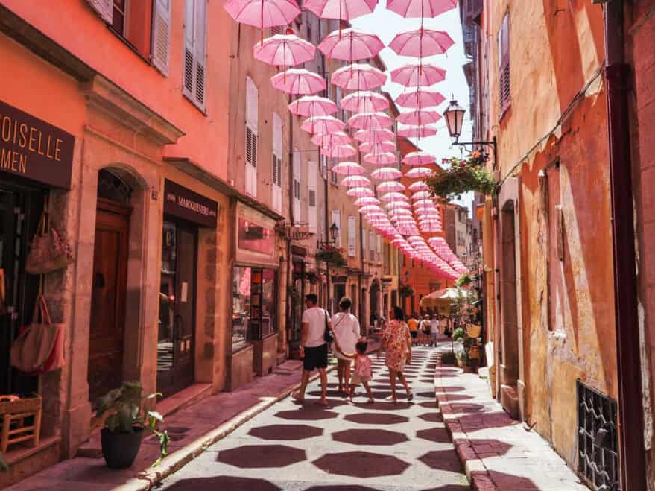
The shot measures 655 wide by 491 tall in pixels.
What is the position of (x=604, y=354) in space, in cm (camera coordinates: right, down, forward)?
(223, 88, 472)

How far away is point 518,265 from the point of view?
26.9ft

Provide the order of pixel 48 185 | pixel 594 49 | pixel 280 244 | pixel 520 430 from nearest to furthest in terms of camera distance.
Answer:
pixel 594 49 < pixel 48 185 < pixel 520 430 < pixel 280 244

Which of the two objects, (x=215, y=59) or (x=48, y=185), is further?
(x=215, y=59)

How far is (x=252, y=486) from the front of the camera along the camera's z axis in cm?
530

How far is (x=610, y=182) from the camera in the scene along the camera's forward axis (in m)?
4.15

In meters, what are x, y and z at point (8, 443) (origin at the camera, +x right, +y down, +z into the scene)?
(-2.79, 1.73, 5.11)

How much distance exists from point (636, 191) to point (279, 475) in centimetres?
401

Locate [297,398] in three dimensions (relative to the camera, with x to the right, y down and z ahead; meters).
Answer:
(-0.53, 2.68, 10.28)

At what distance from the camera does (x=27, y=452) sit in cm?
518

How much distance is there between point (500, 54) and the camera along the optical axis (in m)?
9.67

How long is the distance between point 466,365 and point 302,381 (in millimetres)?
6590

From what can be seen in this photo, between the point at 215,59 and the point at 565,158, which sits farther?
the point at 215,59

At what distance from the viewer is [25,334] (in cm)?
550

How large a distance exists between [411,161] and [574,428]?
33.2ft

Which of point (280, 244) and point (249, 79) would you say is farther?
point (280, 244)

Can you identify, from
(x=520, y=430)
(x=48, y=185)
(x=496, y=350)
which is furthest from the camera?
(x=496, y=350)

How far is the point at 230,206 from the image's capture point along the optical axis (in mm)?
11353

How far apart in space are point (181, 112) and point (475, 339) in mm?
10141

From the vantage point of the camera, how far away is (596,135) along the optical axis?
4789mm

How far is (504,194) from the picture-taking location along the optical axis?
930 cm

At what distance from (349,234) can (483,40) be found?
1560 cm

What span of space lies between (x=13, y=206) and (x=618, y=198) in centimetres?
537
